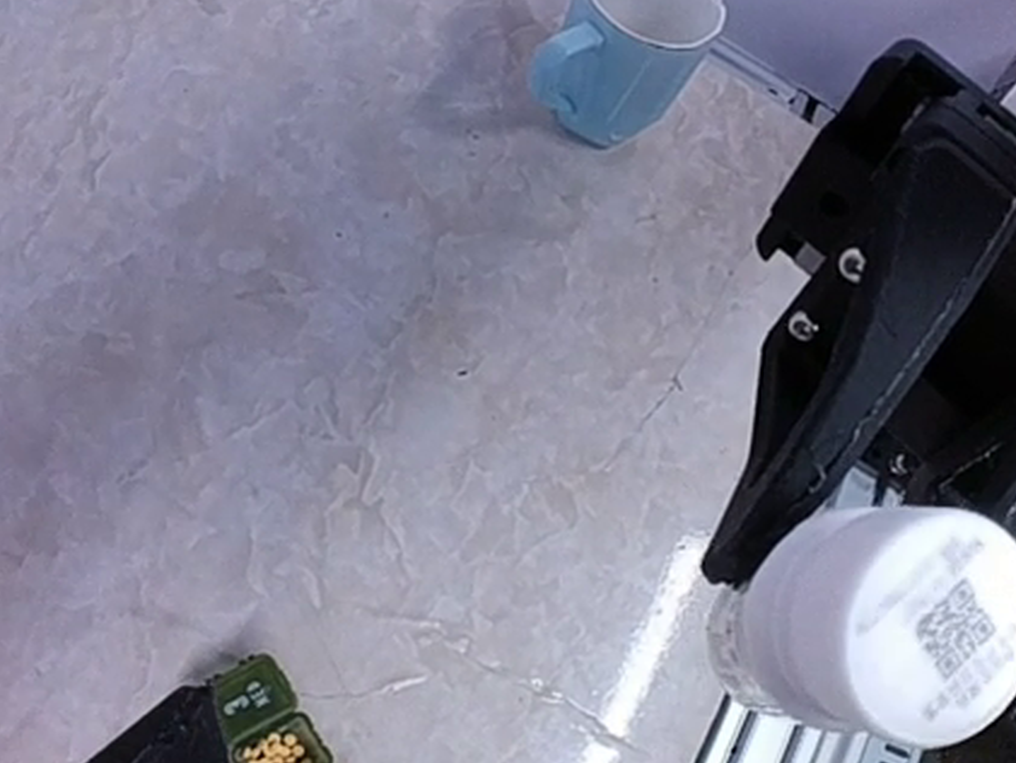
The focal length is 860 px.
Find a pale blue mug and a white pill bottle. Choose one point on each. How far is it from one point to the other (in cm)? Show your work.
Pale blue mug: pixel (604, 95), depth ≈ 47.3 cm
White pill bottle: pixel (889, 621), depth ≈ 8.5 cm
Difference across the image ≈ 15.9 cm
Depth difference = 47.3 - 8.5 = 38.8 cm
Distance = √(difference across the image² + depth difference²) = √(15.9² + 38.8²) = 41.9 cm
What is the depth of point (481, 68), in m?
0.529
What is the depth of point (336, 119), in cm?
48.4
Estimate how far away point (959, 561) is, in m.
0.086
